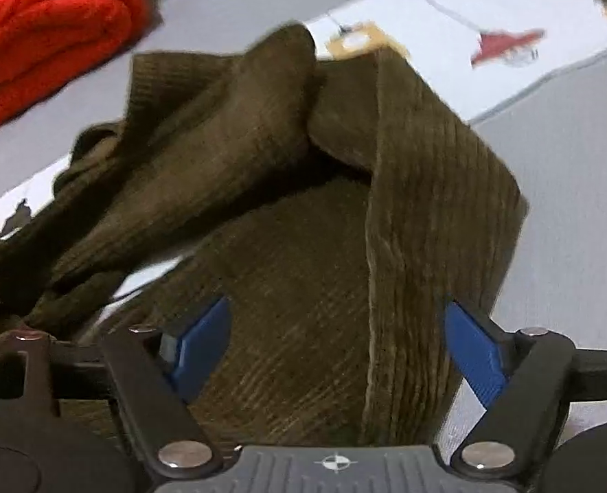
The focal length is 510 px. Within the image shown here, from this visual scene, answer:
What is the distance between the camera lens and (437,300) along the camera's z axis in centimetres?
23.5

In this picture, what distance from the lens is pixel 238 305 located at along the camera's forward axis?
31.7 cm

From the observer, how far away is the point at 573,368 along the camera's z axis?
0.082m

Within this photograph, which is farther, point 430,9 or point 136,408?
point 430,9

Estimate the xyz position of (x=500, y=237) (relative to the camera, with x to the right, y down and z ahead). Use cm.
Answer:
(10.3, -0.3, 25.8)

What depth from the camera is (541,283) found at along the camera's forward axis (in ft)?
0.808

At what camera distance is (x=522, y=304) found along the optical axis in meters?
0.244

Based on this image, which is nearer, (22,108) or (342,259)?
(342,259)

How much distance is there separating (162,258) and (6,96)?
69.8cm

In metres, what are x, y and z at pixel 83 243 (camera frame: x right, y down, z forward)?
(-0.175, 0.001, 0.385)

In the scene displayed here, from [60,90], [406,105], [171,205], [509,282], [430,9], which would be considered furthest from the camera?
[60,90]

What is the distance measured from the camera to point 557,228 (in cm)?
26.3

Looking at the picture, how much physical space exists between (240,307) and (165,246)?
0.300 feet

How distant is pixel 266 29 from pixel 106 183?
349 millimetres

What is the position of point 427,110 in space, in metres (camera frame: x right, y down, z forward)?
(0.074, -0.081, 0.297)

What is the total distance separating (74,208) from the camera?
1.261 feet

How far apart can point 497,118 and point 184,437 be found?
1.107 ft

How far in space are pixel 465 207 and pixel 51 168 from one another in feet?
1.823

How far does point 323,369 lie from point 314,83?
0.670 ft

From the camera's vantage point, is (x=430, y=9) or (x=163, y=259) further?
(x=430, y=9)

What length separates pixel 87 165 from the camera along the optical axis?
42.8cm

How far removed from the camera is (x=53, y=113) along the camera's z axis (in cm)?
77.0

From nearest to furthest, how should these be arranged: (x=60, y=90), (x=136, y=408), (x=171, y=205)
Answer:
(x=136, y=408)
(x=171, y=205)
(x=60, y=90)
